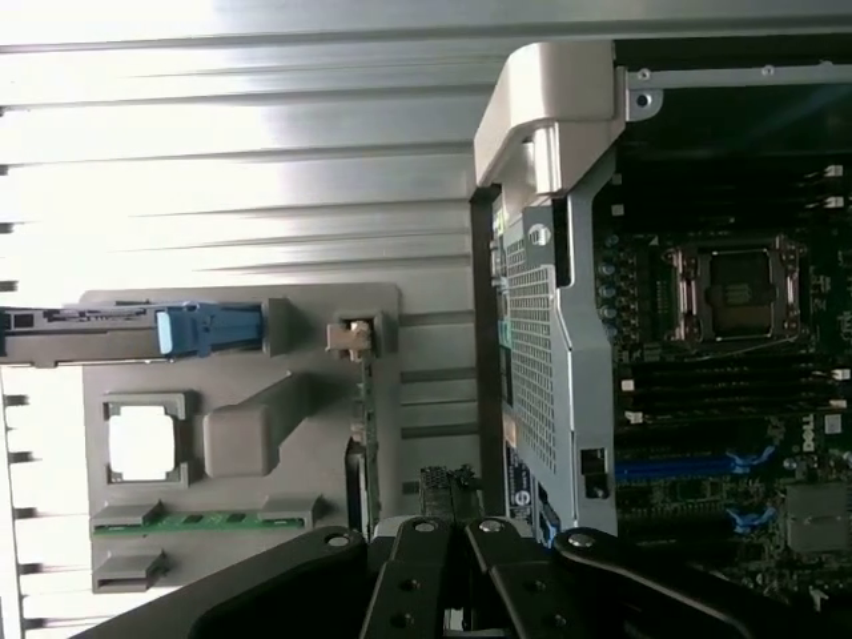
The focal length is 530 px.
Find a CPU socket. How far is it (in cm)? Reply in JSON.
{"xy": [738, 286], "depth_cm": 35.3}
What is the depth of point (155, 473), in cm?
34.6
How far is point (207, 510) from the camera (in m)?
0.363
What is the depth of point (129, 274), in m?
0.365
